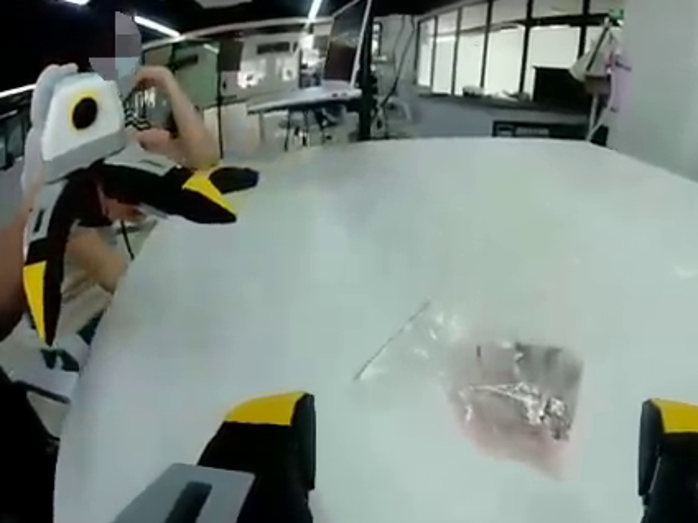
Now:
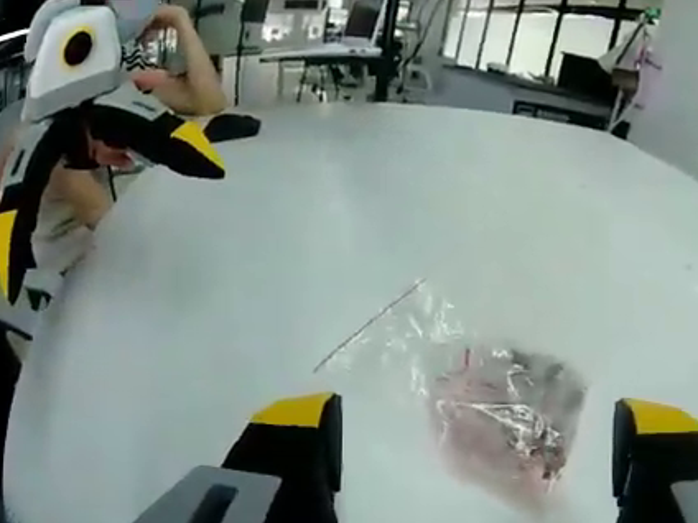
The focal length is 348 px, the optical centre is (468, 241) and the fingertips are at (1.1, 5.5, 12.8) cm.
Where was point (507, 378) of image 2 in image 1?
[513, 364]
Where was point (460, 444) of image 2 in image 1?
[482, 420]
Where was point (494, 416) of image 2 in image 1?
[506, 394]
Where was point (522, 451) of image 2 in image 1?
[533, 419]
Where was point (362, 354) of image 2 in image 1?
[392, 362]
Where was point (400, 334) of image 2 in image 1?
[422, 343]
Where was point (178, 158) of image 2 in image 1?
[191, 208]
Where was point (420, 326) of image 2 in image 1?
[436, 334]
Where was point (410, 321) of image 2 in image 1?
[429, 332]
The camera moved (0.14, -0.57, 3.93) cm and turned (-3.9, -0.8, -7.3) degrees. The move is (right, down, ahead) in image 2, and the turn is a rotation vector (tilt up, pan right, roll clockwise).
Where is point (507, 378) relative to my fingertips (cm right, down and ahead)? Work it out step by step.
Match in image 1: (513, 364)
Lens distortion: small
Without the rotation = (513, 364) rotated by (3.9, 0.8, 7.3) degrees = (503, 343)
Parallax in y = 343 - 378 = -35 px
Pixels from centre = 343 - 241 = 102 px
Depth = (focal length · move down - pixels from centre · move ahead) / parallax = (348 · (-0.57) - 102 · 3.93) / (-35) = (-198.36 - 400.86) / (-35) = -599.22 / (-35) = 17.1 cm
Right of the camera ≈ 2.0 cm
Down from the camera ≈ 7.2 cm
From the fingertips = (right, down, depth) - fingertips = (2.0, 7.2, 17.1) - (1.1, 5.5, 12.8) = (0.9, 1.7, 4.3) cm
Between the fingers? no
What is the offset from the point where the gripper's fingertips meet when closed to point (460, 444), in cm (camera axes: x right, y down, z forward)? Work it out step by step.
Match in image 1: (482, 420)
Lens distortion: too large to triangulate
Depth by eye ≈ 13.8 cm
Right of the camera ≈ -0.4 cm
Down from the camera ≈ 9.2 cm
From the fingertips = (right, down, depth) - fingertips = (-0.4, 9.2, 13.8) - (1.1, 5.5, 12.8) = (-1.5, 3.7, 1.0) cm
Between the fingers? no
